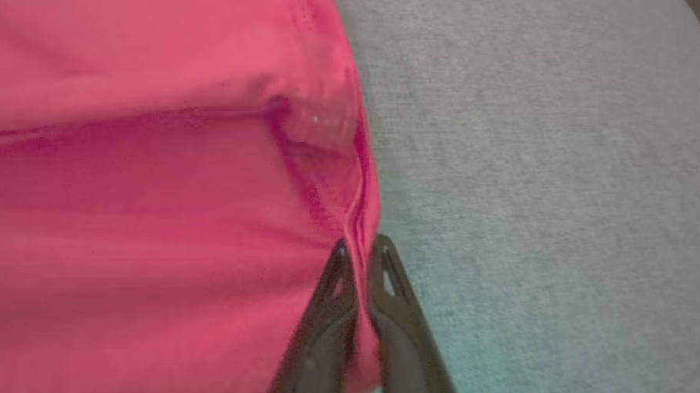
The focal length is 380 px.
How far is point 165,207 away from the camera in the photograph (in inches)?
4.50

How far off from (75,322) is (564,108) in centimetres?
20.1

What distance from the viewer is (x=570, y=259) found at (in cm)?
14.5

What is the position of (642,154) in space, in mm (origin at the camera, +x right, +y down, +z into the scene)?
(136, -20, 172)

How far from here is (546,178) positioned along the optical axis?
15.6 cm

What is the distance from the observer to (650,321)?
14.2 cm

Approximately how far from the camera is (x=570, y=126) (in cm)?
17.0

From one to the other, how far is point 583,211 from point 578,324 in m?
0.047

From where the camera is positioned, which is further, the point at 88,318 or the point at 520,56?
the point at 520,56

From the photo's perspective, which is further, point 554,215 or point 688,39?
point 688,39

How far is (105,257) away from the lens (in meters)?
0.106

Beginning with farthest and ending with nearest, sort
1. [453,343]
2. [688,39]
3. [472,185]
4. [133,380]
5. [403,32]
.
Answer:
[688,39] → [403,32] → [472,185] → [453,343] → [133,380]

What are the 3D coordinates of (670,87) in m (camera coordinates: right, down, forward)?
(0.170, -0.058, 0.197)

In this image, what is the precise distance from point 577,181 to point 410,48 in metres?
0.092

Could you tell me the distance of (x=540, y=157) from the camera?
0.160 metres

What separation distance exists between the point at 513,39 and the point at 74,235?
7.66 inches

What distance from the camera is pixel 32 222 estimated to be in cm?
10.7

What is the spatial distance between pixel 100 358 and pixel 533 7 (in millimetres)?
236

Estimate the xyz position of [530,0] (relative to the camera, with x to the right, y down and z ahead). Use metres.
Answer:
(0.094, -0.102, 0.200)

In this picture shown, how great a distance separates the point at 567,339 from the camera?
0.133m

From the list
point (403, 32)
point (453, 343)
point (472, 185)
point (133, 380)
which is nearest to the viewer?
point (133, 380)

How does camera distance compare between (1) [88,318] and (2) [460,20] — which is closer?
(1) [88,318]

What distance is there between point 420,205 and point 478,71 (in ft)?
0.241
